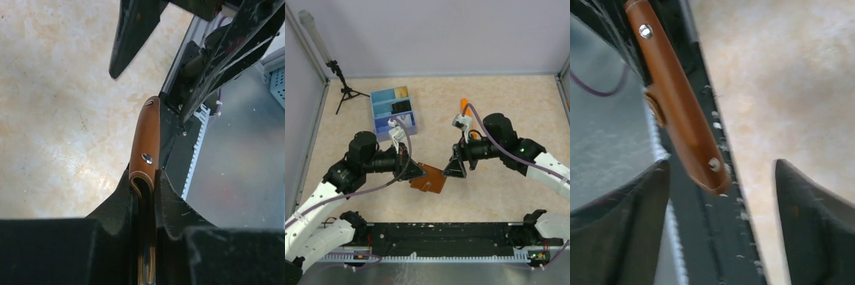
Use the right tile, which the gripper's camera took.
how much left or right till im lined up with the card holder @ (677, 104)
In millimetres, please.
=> 22mm left, roughly.
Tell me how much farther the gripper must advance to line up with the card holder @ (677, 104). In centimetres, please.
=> About 1.8cm, forward only.
